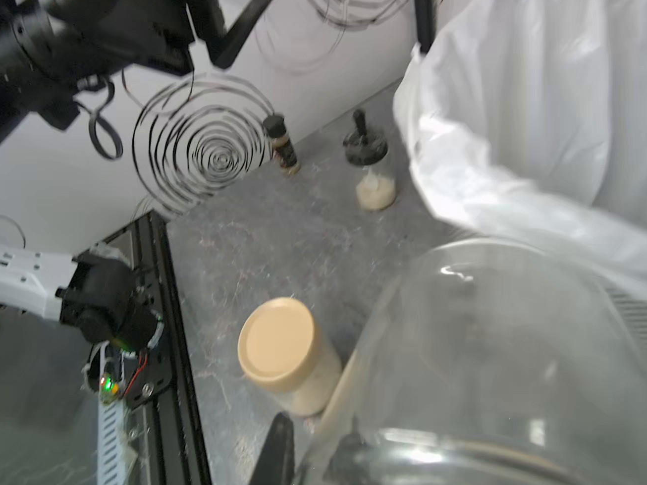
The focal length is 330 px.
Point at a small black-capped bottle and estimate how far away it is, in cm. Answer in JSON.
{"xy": [284, 154], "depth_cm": 62.8}
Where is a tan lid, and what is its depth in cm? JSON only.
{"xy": [278, 346], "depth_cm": 31.8}
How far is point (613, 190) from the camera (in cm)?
27.0
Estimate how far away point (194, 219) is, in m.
0.675
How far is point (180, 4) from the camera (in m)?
0.239
